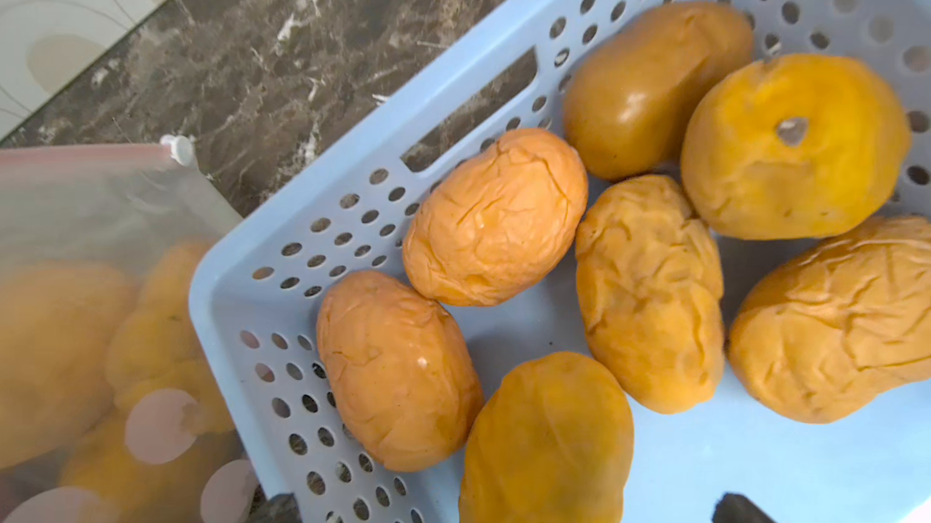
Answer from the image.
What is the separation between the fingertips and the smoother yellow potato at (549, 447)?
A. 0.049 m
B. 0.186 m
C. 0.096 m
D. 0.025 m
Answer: A.
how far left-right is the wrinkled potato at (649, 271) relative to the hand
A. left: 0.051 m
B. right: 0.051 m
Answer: B.
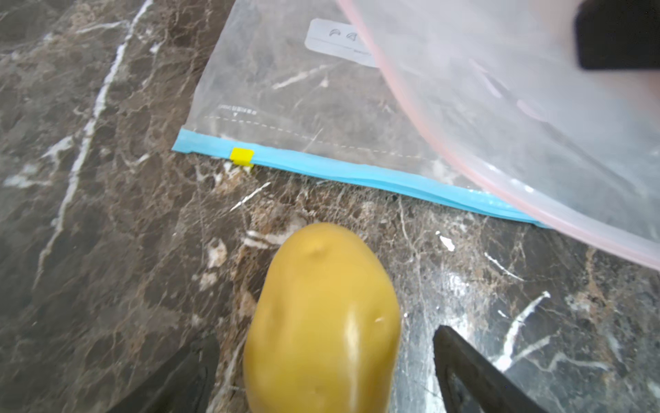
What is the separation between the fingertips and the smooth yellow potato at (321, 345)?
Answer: 0.010 m
